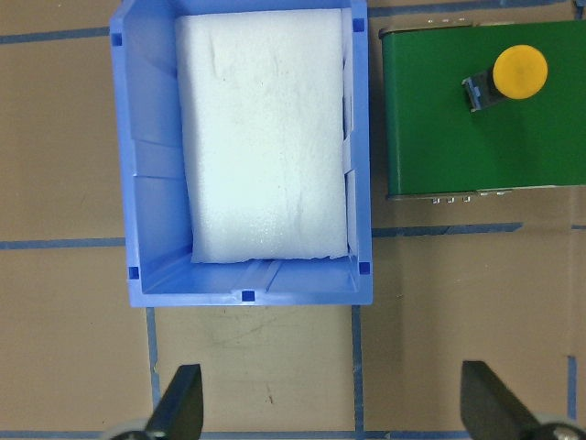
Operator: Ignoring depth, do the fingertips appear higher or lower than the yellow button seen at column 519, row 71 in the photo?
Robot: lower
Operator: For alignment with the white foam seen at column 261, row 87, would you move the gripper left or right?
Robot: left
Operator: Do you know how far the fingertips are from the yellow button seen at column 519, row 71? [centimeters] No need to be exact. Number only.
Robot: 27
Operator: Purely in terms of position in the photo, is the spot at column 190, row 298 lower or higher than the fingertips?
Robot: higher
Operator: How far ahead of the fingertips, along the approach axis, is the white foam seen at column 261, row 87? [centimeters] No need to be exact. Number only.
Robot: 29
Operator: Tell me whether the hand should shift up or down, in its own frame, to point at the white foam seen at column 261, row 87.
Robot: up
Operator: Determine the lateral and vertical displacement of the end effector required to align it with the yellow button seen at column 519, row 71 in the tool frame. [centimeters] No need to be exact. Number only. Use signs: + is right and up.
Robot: [15, 15]
